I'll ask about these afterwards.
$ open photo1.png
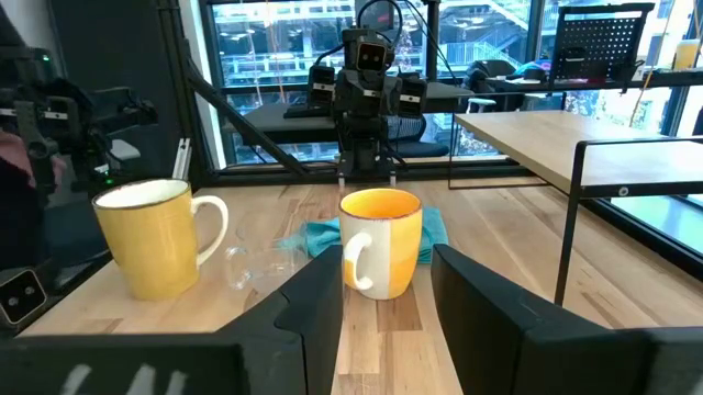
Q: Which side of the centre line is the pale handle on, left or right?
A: left
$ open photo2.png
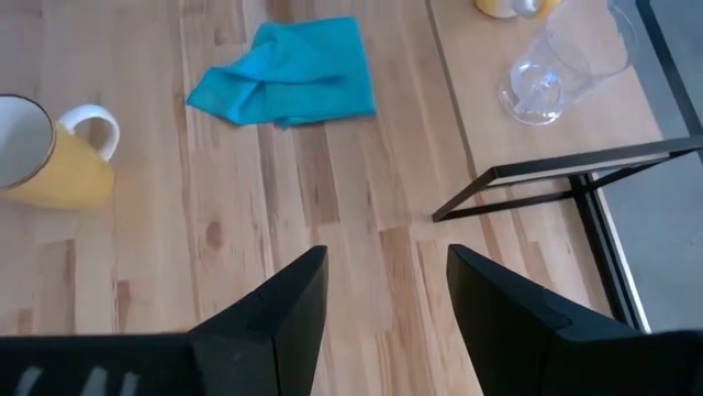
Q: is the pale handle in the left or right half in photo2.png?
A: left
